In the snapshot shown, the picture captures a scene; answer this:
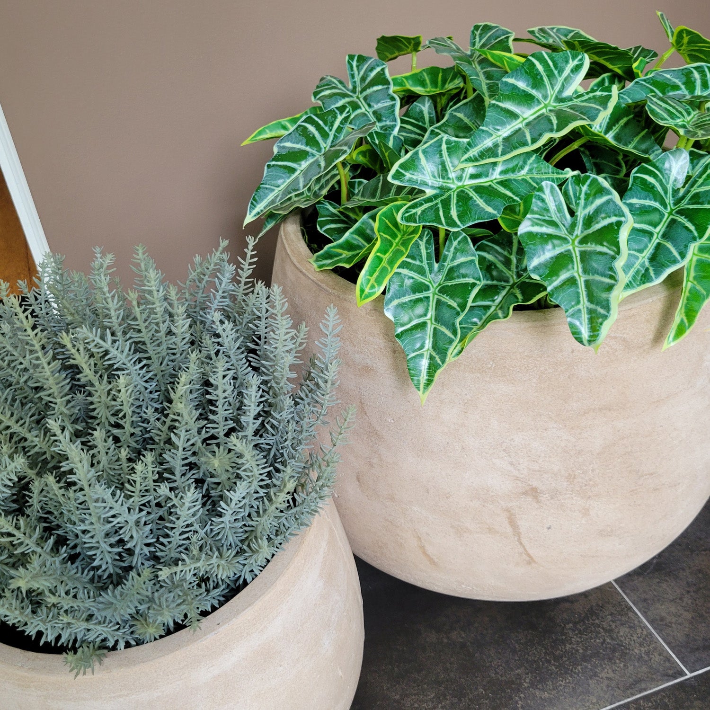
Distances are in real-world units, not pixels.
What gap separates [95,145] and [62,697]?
2.97ft

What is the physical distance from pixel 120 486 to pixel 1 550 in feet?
0.37

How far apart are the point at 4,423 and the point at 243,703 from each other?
35cm

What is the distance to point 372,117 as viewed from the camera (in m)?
0.89

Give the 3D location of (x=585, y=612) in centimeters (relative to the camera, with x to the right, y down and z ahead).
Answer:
(37, 41, 109)

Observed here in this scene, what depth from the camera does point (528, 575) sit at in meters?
0.93

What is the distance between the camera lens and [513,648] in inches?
41.1

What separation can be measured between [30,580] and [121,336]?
24 cm

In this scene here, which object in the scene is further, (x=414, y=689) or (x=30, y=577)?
(x=414, y=689)

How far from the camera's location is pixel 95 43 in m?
1.09

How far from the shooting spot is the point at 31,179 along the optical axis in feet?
3.92

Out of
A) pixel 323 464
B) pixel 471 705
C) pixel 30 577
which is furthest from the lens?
pixel 471 705

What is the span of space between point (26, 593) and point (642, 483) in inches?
28.0

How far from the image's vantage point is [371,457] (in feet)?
2.85

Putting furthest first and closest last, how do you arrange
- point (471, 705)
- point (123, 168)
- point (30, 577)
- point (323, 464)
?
point (123, 168), point (471, 705), point (323, 464), point (30, 577)

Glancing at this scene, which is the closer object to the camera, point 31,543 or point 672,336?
point 31,543

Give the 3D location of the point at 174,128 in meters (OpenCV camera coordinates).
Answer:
(-0.32, -0.40, 1.20)

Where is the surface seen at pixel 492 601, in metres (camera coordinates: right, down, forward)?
(0.22, 0.39, 1.08)

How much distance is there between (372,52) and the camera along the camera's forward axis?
49.4 inches

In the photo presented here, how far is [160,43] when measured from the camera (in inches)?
43.9

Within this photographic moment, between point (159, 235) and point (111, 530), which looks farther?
point (159, 235)

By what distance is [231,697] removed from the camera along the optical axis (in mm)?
650

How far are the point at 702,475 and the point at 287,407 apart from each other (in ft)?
1.97
